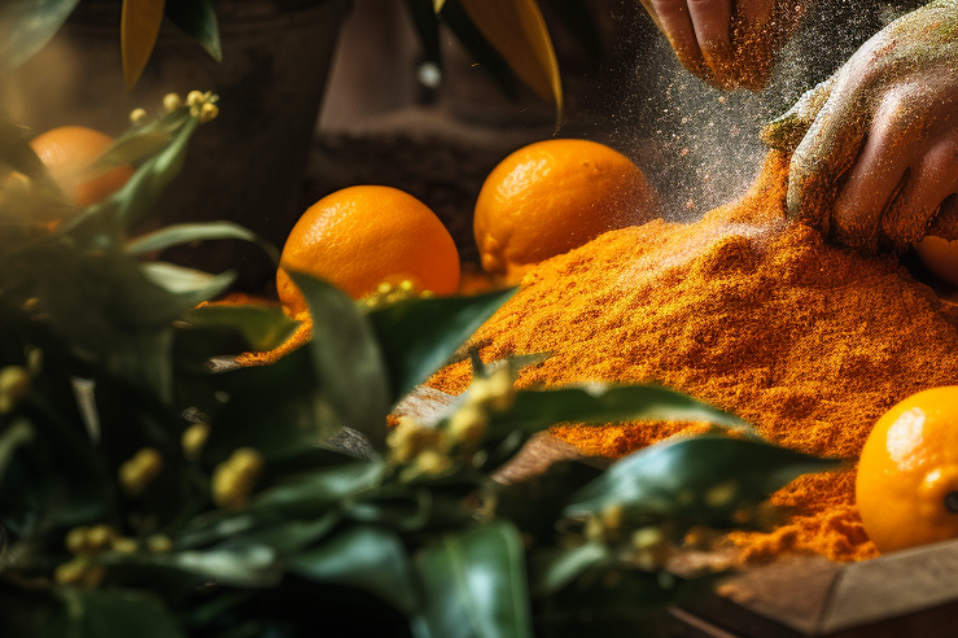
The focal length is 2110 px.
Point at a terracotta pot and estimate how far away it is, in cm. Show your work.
Pixel: (244, 86)
Edge pixels: (21, 68), (314, 126)
Size in the image = √((314 − 21)² + (126 − 68)²) = 299 px
True size ≈ 13.9 cm
Depth = focal length × true size / size in the image = 2110 × 13.9 / 299 = 98.1 cm
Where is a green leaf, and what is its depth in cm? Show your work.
Pixel: (600, 409)
Edge pixels: (441, 419), (743, 419)
Size in the image = 743 − 441 = 302 px
True size ≈ 9.6 cm
Depth = focal length × true size / size in the image = 2110 × 9.6 / 302 = 67.1 cm
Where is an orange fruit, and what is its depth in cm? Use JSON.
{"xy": [956, 468], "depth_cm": 72.0}
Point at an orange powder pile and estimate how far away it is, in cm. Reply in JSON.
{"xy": [779, 349], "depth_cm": 81.8}
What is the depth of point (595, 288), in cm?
84.7
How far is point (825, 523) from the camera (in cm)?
74.4
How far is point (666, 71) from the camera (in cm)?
93.7
